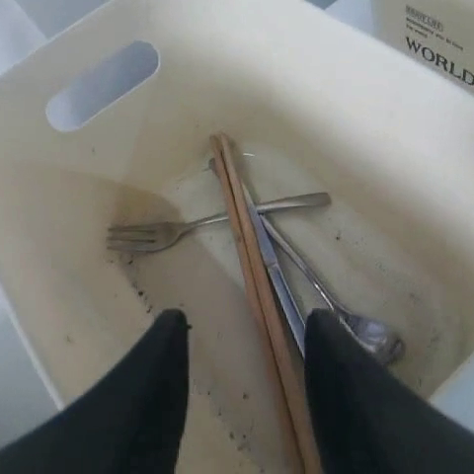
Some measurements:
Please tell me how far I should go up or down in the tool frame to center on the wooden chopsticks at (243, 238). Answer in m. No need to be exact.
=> down by 0.06 m
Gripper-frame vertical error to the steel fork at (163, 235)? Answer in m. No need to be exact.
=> down by 0.06 m
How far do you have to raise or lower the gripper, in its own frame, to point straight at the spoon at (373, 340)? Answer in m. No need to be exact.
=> down by 0.09 m
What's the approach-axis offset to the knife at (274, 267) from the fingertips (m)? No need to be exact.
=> 0.18 m
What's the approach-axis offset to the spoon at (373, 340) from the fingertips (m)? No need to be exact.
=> 0.13 m
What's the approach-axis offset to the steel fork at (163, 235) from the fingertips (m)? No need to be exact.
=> 0.22 m
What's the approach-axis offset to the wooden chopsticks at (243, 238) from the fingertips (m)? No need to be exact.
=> 0.20 m
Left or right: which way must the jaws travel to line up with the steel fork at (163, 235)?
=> left
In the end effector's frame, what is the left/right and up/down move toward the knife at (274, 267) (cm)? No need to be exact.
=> right by 2 cm; down by 7 cm
